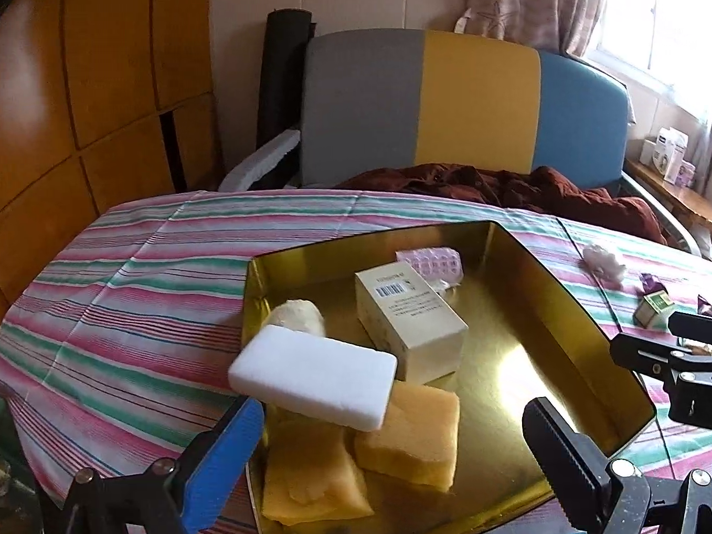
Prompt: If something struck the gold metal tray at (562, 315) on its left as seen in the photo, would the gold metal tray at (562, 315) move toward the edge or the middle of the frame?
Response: the edge

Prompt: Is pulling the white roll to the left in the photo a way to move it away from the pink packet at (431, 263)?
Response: yes

